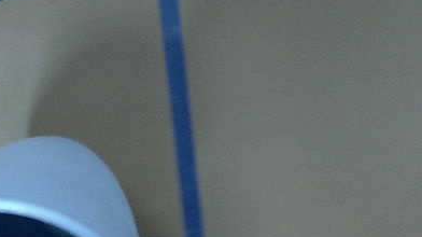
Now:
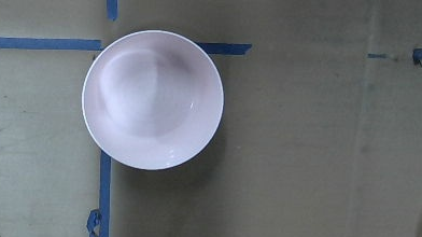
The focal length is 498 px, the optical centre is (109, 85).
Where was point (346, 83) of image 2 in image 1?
out of view
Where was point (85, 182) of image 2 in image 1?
out of view
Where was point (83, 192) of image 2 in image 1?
out of view
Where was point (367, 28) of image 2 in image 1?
out of view
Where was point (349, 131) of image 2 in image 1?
out of view
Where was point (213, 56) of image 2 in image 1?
out of view
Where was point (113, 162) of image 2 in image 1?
out of view
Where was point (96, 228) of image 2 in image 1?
out of view
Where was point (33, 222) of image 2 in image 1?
out of view
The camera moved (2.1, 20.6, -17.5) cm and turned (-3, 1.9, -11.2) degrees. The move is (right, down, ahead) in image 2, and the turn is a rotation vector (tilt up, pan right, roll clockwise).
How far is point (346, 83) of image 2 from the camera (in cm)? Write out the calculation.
Match in image 1: out of view, so can't triangulate
Depth by eye ≈ 46.0 cm
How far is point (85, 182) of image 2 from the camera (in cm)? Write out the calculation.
Match in image 1: out of view, so can't triangulate
Depth by eye ≈ 47.9 cm
